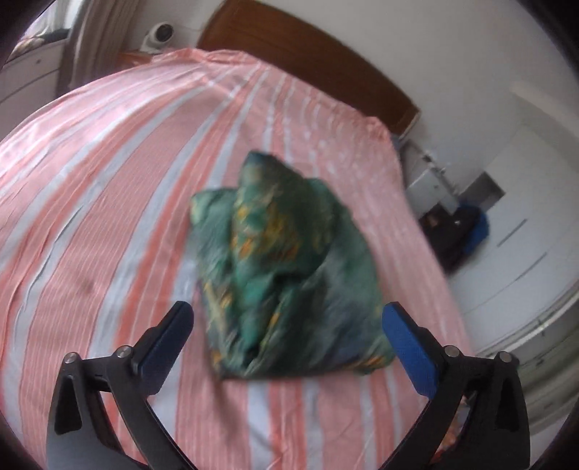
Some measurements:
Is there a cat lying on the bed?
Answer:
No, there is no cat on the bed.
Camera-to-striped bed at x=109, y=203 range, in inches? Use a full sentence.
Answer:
In camera coordinates, the striped bed at x=109, y=203 has a depth of 9.1 inches.
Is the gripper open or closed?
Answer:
It is open.
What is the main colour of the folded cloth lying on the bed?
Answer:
The folded cloth is mainly dark green.
